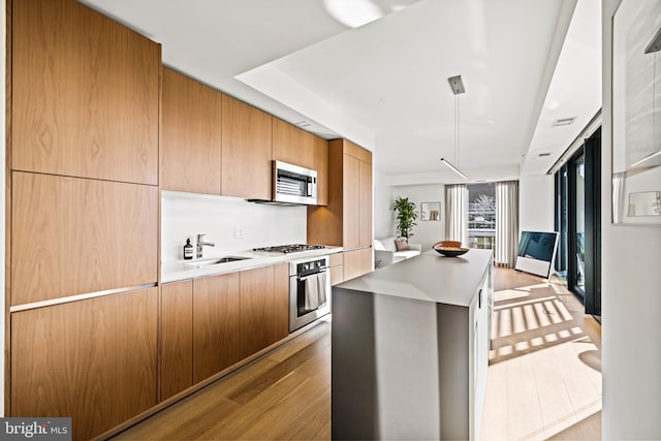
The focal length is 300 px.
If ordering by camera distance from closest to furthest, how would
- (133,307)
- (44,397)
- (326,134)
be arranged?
(44,397), (133,307), (326,134)

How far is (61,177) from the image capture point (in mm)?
1430

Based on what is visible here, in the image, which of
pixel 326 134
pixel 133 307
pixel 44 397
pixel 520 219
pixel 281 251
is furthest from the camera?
pixel 520 219

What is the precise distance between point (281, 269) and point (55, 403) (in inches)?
67.0

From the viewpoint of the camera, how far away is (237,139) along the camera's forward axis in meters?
2.68

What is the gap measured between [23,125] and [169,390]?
5.40 feet

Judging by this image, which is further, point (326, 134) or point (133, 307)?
point (326, 134)

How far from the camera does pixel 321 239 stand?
4023 mm

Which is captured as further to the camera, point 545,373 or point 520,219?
point 520,219

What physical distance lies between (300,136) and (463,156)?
13.9ft

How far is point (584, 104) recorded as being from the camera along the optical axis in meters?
2.74

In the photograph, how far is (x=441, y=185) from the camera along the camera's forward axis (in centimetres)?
834

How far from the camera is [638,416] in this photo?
932 millimetres

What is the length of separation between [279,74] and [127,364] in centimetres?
247

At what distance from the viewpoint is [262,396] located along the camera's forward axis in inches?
80.5

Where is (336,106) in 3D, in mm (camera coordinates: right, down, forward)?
(67, -1339, 3541)

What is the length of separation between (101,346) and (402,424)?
1.56m

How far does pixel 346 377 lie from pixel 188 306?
1204 mm

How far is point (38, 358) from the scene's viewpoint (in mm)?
1364

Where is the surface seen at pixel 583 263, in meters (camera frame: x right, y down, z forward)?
(3.66, 0.63, 4.36)

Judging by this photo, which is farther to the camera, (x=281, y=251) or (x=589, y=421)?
(x=281, y=251)

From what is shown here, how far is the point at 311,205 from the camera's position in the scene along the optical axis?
12.1 ft

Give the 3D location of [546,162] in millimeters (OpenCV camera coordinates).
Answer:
(3946, -1055, 5480)
